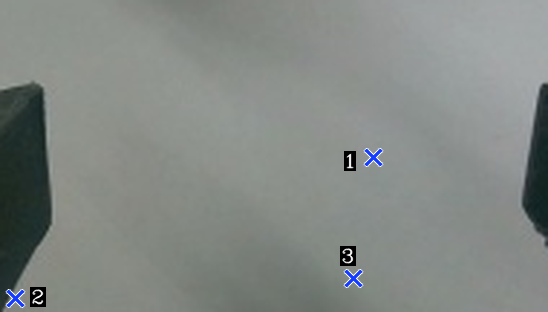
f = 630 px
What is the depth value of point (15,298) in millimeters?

approximately 143 mm

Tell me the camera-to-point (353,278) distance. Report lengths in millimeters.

approximately 147 mm

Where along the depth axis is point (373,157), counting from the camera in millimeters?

approximately 159 mm

